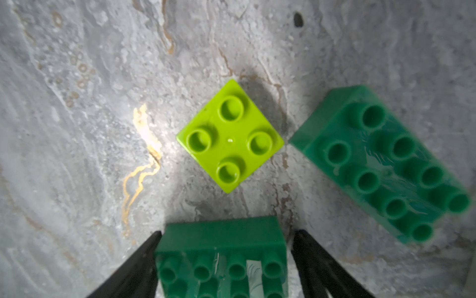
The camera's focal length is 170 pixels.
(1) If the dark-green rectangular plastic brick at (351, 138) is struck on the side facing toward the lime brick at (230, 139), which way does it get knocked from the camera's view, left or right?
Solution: Right
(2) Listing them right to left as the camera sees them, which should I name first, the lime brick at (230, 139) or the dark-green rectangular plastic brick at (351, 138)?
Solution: The dark-green rectangular plastic brick
